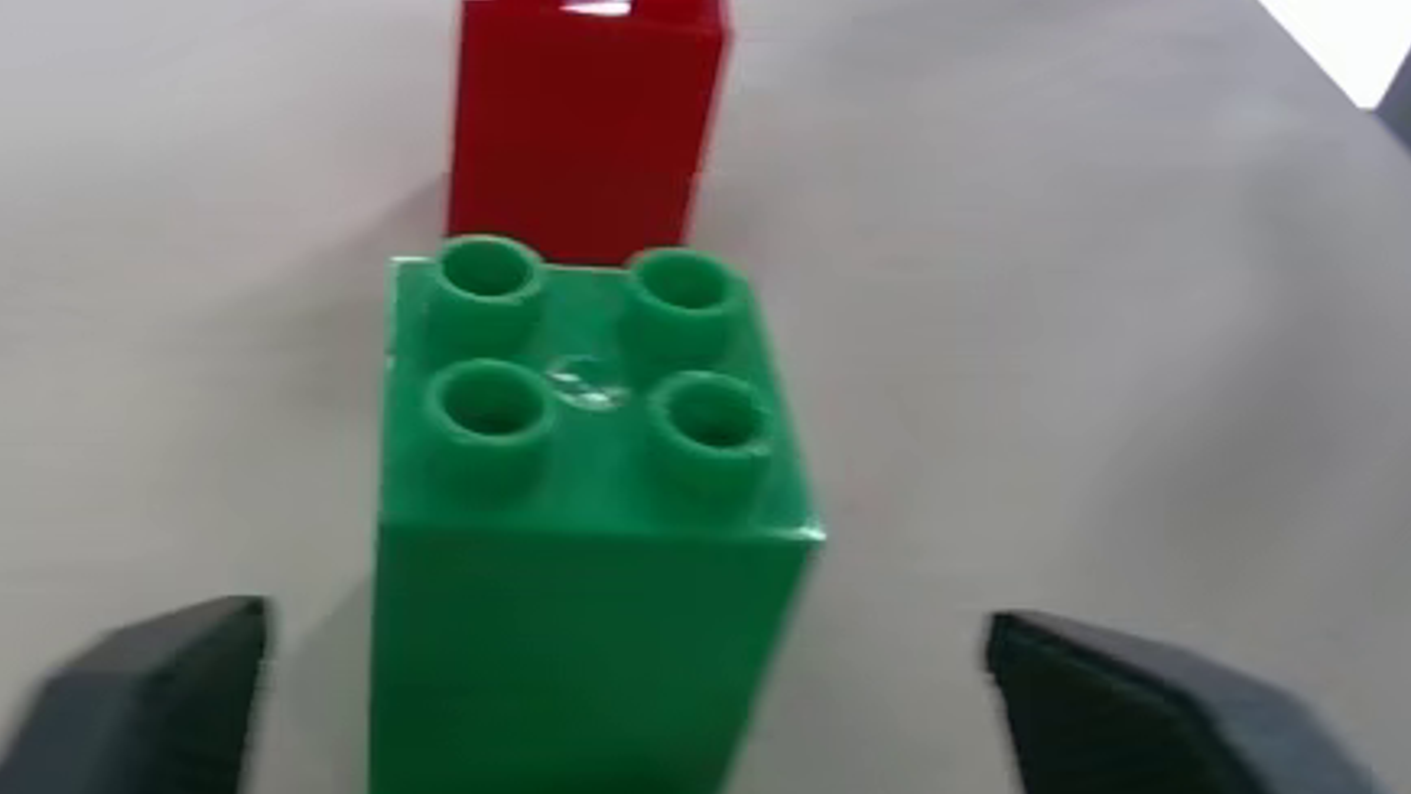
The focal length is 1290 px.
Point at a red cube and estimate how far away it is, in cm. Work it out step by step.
Pixel: (590, 66)
Opposite edges: (460, 57), (718, 89)
Span in the image = √((718 - 460)² + (89 - 57)²) = 260 px
Physical span ≈ 3.2 cm
Distance from the camera = focal length × physical span / span in the image = 1290 × 3.2 / 260 = 15.9 cm
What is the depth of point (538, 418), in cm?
9.5
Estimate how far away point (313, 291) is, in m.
0.166
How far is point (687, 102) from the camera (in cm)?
15.7
